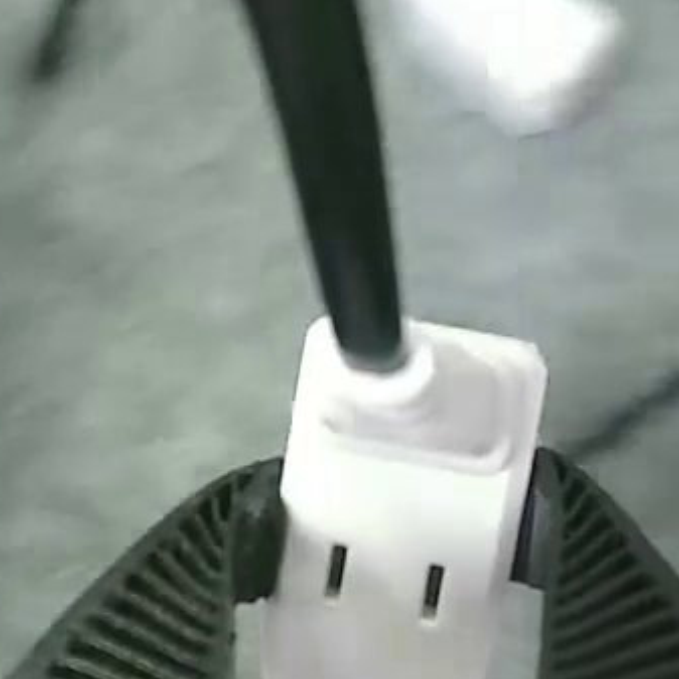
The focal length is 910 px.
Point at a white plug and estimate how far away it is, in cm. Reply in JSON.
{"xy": [410, 462], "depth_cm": 11.7}
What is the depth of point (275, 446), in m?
0.222
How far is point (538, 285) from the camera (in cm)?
23.0
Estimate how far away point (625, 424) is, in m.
0.226
